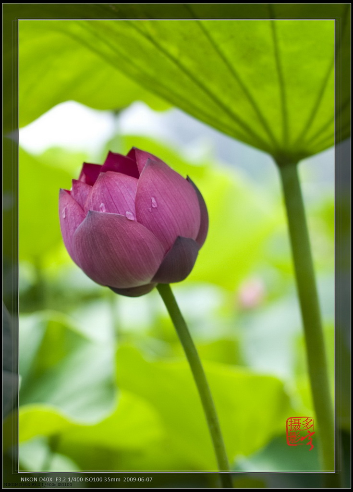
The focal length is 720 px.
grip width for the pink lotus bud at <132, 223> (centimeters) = 9.1
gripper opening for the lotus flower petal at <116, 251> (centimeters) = 5.4
